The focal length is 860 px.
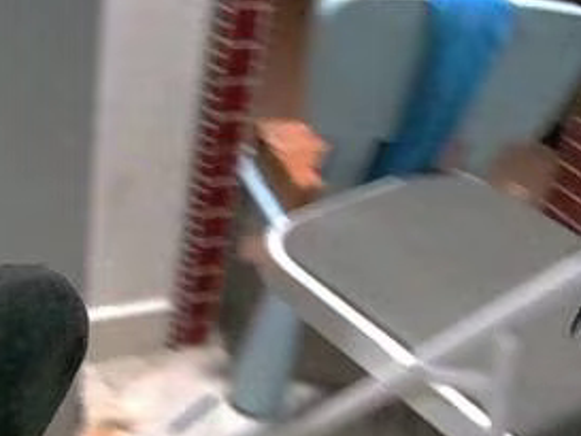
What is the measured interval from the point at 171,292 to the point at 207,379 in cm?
13.8

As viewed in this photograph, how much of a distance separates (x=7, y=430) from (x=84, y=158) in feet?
1.730

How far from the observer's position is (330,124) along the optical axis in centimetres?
99.4

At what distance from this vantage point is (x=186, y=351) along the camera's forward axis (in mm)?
1282

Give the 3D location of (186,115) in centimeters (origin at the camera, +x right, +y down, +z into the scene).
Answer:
(-13.6, -13.1, 109.9)

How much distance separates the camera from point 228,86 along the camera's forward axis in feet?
3.552

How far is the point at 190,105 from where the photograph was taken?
3.592ft

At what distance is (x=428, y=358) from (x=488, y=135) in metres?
0.430

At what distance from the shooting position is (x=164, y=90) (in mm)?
1065

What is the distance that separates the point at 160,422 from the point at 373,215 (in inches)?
17.25

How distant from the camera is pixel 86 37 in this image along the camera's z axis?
0.551 metres

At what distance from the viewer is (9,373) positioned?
0.278ft

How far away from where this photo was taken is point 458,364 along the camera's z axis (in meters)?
0.721

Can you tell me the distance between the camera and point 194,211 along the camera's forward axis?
3.820 ft

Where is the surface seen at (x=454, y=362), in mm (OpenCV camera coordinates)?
(135, 121, 718)

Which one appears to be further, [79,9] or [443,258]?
[443,258]

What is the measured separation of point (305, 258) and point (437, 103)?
0.260 m

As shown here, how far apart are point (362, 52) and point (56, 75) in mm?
466

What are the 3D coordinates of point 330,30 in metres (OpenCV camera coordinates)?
(0.041, -0.199, 0.921)
